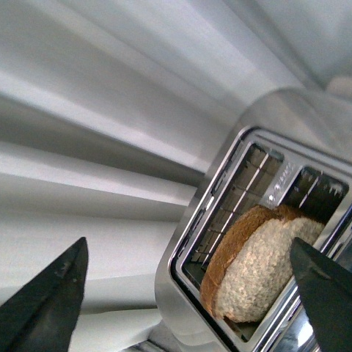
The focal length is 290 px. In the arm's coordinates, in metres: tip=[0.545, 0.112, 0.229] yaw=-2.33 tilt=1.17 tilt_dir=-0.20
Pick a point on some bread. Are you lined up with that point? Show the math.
Bread: pixel (253, 268)
Going straight down, the gripper lands at: (346, 268)
Gap right in the image ≈ -0.051 m
Gap up in the image ≈ 0.001 m
Image right, in the arm's axes = (cos(yaw), sin(yaw)) = (cos(-2.33), sin(-2.33)) = (-0.688, -0.725)
Image up, in the arm's axes = (-sin(yaw), cos(yaw)) = (0.725, -0.688)
Move = gap right × image right + gap up × image up = -0.051 × (-0.688, -0.725) + 0.001 × (0.725, -0.688) = (0.036, 0.036) m
Goal = tip + move = (0.545, 0.112) + (0.036, 0.036) = (0.581, 0.148) m
Length of the move = √(0.036² + 0.036²) = 0.051 m
Lined up (within 0.02 m)? 0.051 ≥ 0.02, so no
